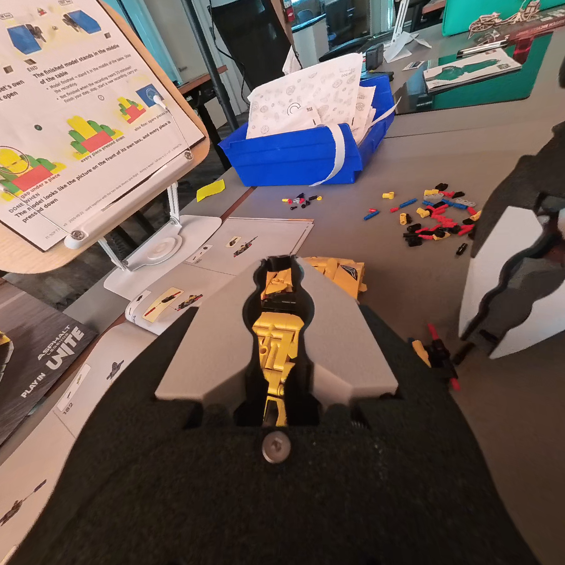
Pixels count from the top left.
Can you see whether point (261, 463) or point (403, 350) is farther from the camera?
point (403, 350)

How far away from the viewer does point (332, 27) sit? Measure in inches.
~182.0 inches

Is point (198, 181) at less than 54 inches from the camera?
no

